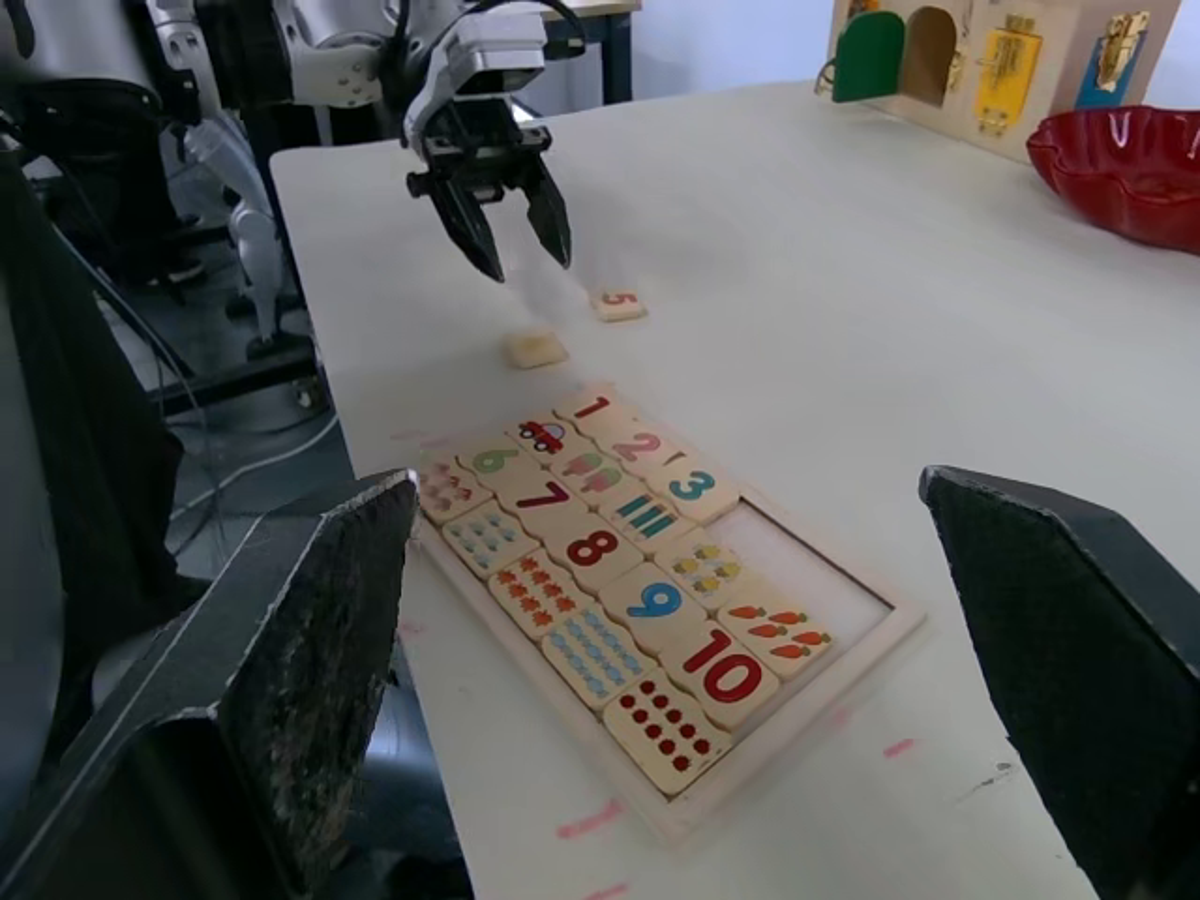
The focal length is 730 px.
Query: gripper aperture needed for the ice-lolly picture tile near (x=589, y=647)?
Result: around 0.027 metres
